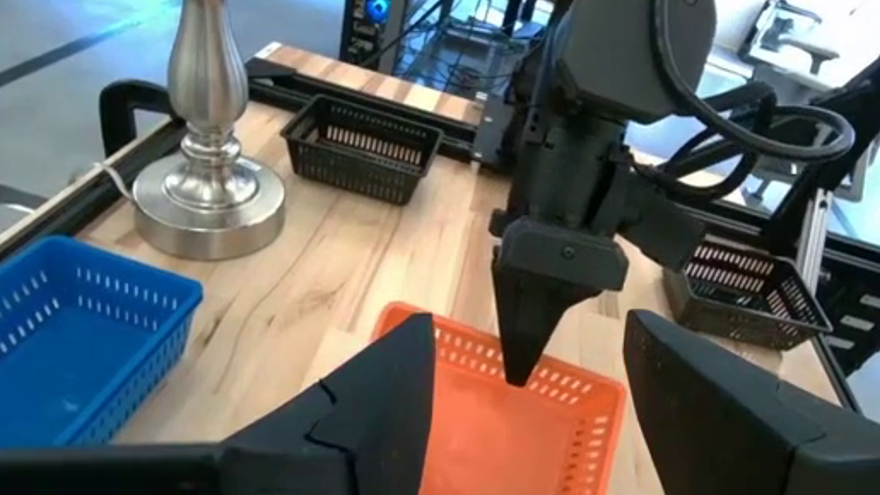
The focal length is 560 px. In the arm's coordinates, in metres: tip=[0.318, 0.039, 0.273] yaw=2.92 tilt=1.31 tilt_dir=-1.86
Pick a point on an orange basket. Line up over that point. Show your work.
Orange basket: at (525, 439)
Spot straight below the gripper: below the image
Gap right in the image: about 0.088 m
Gap up in the image: about 0.158 m
Image right, in the arm's axes = (cos(yaw), sin(yaw)) = (cos(2.92), sin(2.92)) = (-0.976, 0.220)
Image up, in the arm's axes = (-sin(yaw), cos(yaw)) = (-0.220, -0.976)
Move = gap right * image right + gap up * image up = 0.088 * (-0.976, 0.220) + 0.158 * (-0.220, -0.976) = (-0.121, -0.135) m
New position = tip + move = (0.318, 0.039) + (-0.121, -0.135) = (0.197, -0.096) m
Distance to move = sqrt((-0.121)^2 + (-0.135)^2) = 0.181 m
Already lined up (within 0.02 m)? 0.181 >= 0.02, so no
